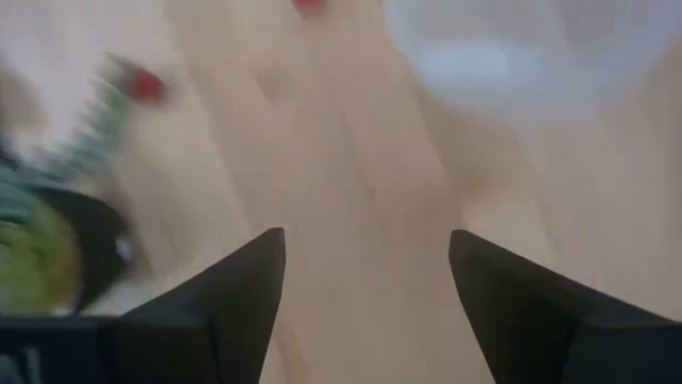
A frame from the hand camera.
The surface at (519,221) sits 208 millimeters from the camera.
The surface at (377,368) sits 236 millimeters from the camera.
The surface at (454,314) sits 222 millimeters from the camera.
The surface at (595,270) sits 202 millimeters from the camera.
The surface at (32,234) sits 197 millimeters from the camera.
